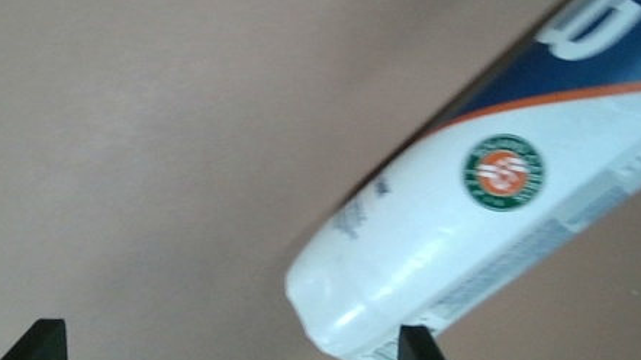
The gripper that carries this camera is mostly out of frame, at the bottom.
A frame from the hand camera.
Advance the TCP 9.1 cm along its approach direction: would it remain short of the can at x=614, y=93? No
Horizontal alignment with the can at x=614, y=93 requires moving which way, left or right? Right
